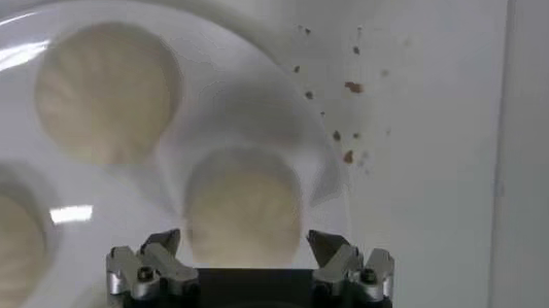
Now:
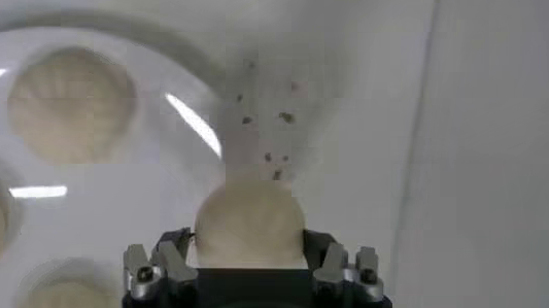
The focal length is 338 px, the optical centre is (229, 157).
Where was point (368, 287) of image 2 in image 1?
on the gripper
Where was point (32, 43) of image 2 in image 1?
[59, 17]
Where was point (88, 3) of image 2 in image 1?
out of view
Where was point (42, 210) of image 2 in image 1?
[88, 226]
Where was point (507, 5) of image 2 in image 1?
out of view
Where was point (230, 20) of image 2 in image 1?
out of view
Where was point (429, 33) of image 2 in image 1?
out of view
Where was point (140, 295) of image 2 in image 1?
on the gripper
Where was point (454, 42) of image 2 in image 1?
out of view
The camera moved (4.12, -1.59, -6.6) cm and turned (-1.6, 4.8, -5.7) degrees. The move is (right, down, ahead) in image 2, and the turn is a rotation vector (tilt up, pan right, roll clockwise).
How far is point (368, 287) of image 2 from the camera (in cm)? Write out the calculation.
Match in image 1: it moves with the camera, so can't triangulate
Depth ≈ 14.7 cm
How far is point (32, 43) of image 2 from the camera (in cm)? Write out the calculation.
Match in image 1: (59, 17)
Lens distortion: small
Without the rotation = (59, 17) rotated by (1.6, -4.8, 5.7) degrees = (36, -20)
Disparity in y = -20 − 43 = -63 px
Pixels from centre = -20 − 157 = -177 px
Depth = (focal length × move down − pixels from centre × move ahead) / disparity = (338 × (-1.59) − (-177) × (-6.6)) / (-63) = (-537.42 − 1168.2) / (-63) = -1705.62 / (-63) = 27.1 cm
